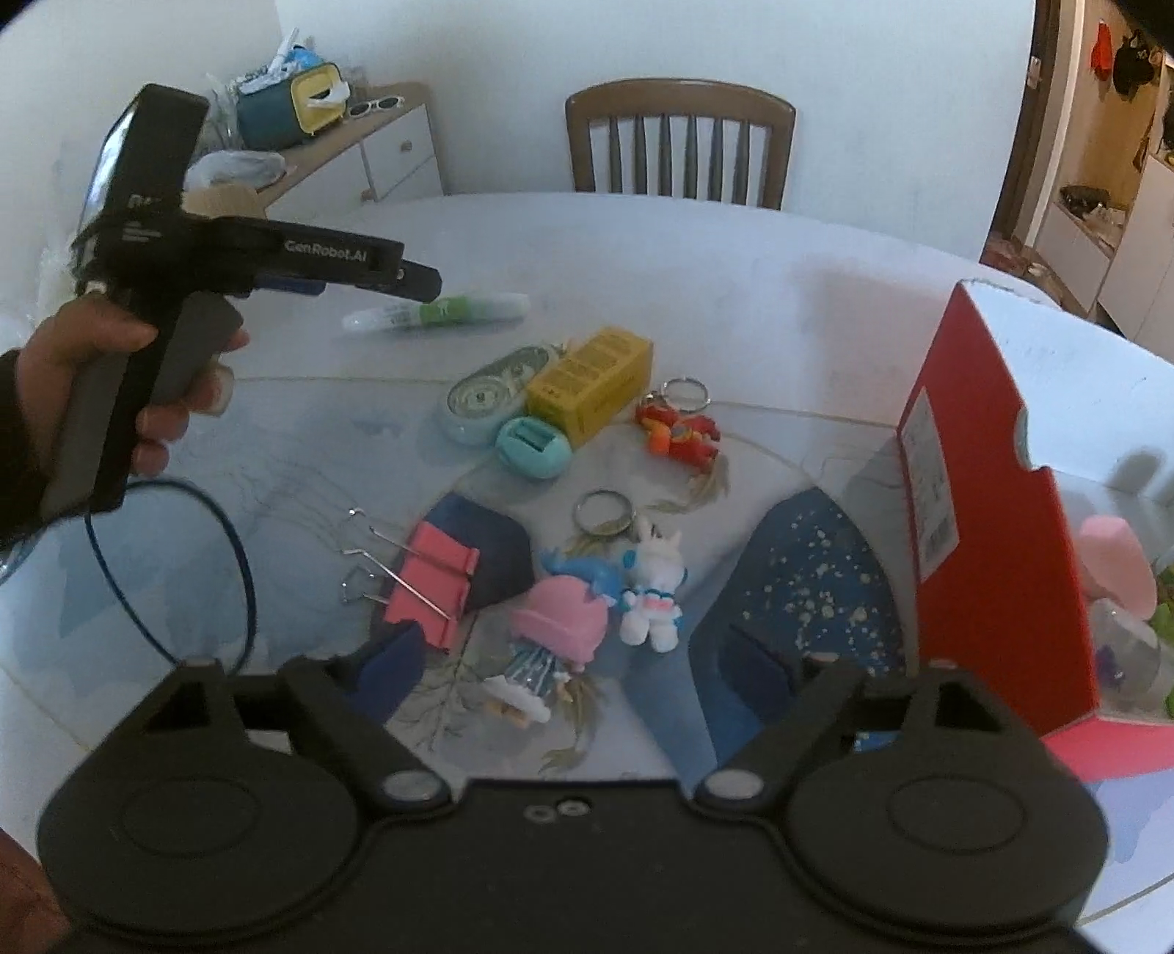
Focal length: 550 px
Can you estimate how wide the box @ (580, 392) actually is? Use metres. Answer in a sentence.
The width of the box @ (580, 392) is 0.042m.

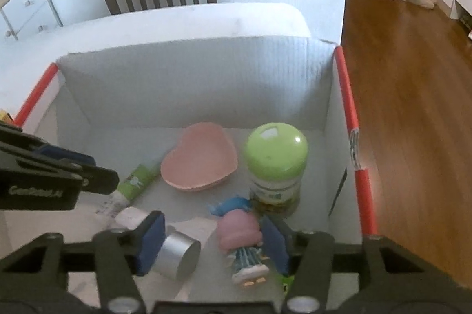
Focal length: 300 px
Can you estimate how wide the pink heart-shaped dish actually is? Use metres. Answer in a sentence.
The width of the pink heart-shaped dish is 0.072m.

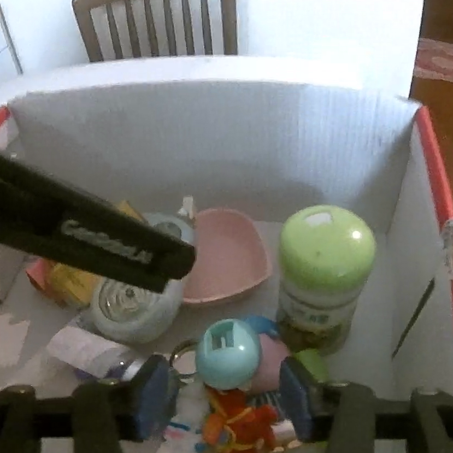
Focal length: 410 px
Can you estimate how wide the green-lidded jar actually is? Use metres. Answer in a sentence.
The width of the green-lidded jar is 0.039m.

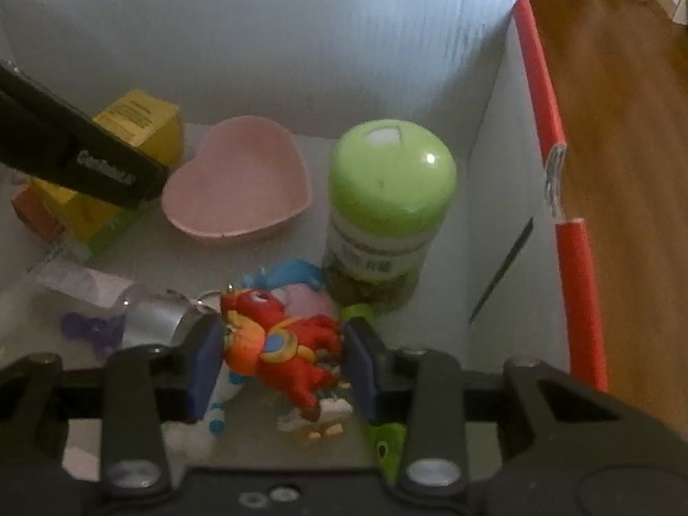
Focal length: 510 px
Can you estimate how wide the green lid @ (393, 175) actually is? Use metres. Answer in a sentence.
The width of the green lid @ (393, 175) is 0.044m.

